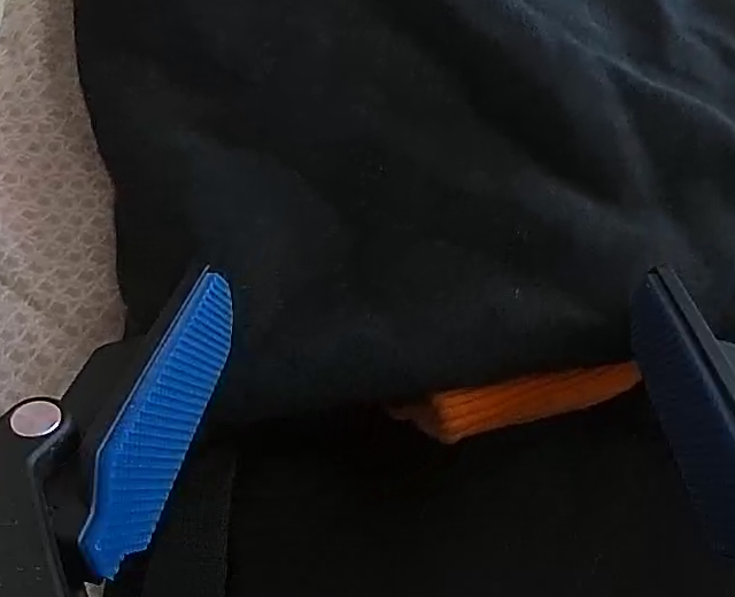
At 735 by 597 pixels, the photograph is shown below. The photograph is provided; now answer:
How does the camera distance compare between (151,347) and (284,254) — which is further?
(284,254)

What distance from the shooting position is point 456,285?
0.13m

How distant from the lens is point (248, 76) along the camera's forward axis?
14.3cm

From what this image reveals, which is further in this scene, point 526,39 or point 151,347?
point 526,39

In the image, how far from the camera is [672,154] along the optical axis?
0.14m

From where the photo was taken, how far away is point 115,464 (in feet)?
0.26

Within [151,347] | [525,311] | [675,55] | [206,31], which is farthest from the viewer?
[675,55]

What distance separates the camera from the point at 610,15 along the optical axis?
0.570ft

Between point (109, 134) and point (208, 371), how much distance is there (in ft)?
0.21

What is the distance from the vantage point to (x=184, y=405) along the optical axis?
10.0 cm

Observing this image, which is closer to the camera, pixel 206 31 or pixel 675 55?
pixel 206 31

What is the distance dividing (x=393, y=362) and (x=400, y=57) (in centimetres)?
6.8

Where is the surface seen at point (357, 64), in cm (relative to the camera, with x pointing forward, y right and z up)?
(14.6, -0.2, 5.0)

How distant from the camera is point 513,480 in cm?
13.4

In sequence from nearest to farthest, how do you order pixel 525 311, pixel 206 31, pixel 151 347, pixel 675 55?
pixel 151 347 < pixel 525 311 < pixel 206 31 < pixel 675 55

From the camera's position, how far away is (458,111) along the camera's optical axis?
0.14m

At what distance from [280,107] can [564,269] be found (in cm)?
6.5

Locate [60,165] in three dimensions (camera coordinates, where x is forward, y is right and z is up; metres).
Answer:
(0.155, -0.073, 0.028)

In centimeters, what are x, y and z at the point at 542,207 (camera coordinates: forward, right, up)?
(13.5, 3.4, 1.7)

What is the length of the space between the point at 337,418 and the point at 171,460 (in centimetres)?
4.3

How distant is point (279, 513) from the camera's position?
0.12m

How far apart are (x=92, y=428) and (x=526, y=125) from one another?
0.11 meters

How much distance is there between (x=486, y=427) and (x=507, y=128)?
6.3 cm
